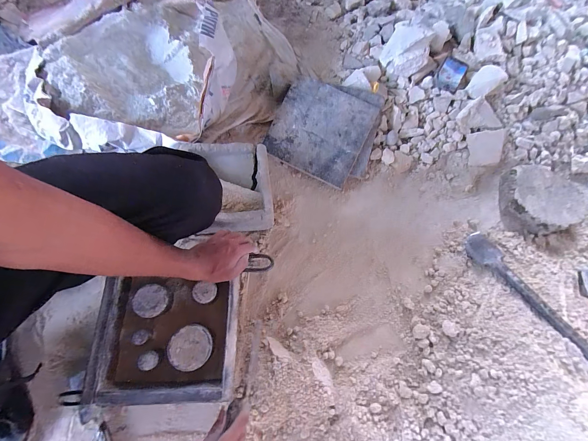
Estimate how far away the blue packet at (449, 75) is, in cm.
77.4
